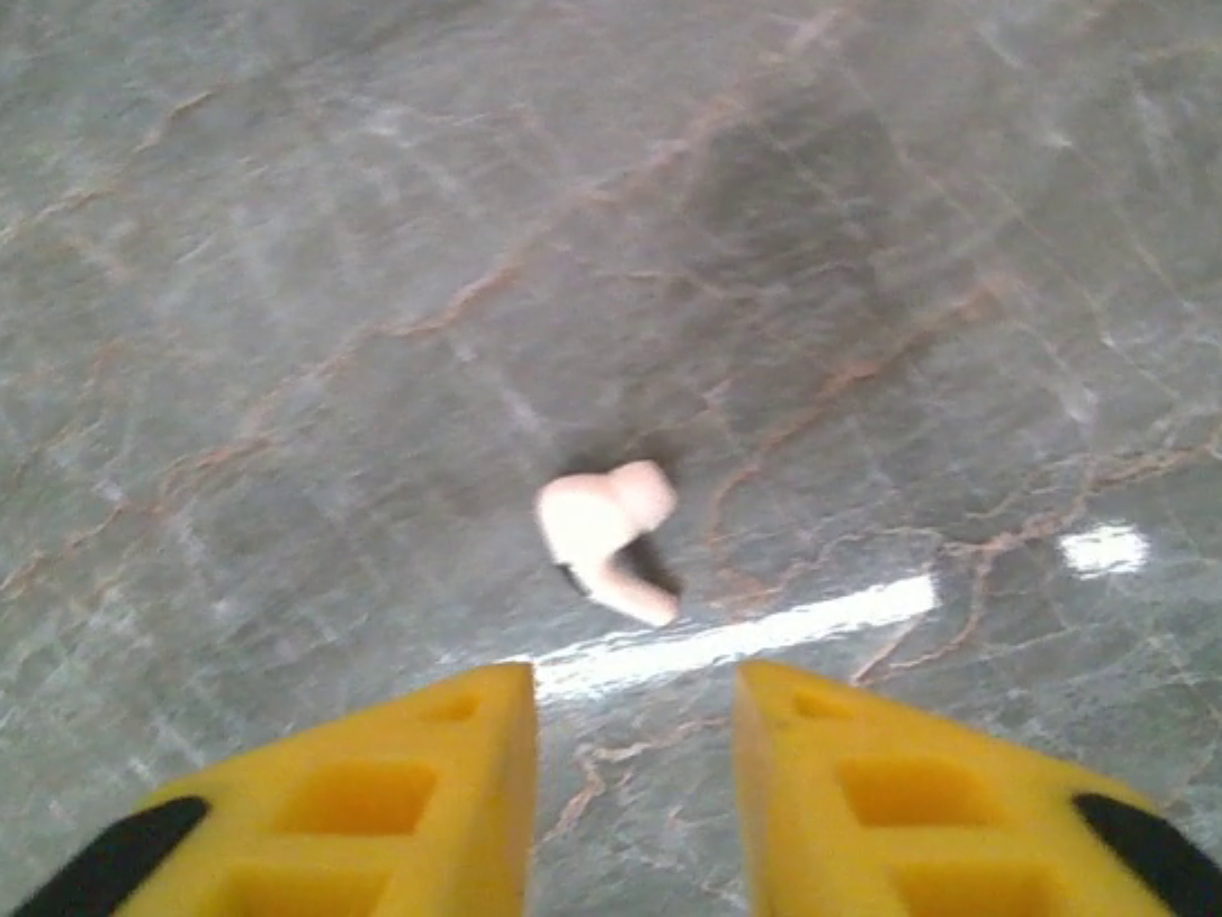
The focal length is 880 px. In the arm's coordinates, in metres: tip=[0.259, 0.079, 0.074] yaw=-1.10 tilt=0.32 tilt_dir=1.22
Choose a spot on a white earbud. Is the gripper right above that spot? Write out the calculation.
White earbud: at (613, 532)
Going straight down, the gripper lands at: (712, 496)
Error right in the image ≈ -0.015 m
Error up in the image ≈ -0.003 m
Image right, in the arm's axes = (cos(yaw), sin(yaw)) = (cos(-1.10), sin(-1.10)) = (0.454, -0.891)
Image up, in the arm's axes = (-sin(yaw), cos(yaw)) = (0.891, 0.454)
Move = error right × image right + error up × image up = -0.015 × (0.454, -0.891) + (-0.003) × (0.891, 0.454) = (-0.009, 0.012) m
Target = tip + move = (0.259, 0.079) + (-0.009, 0.012) = (0.250, 0.091) m
Distance to move = √((-0.009)² + 0.012²) = 0.015 m
Lined up (within 0.02 m)? 0.015 < 0.02, so yes
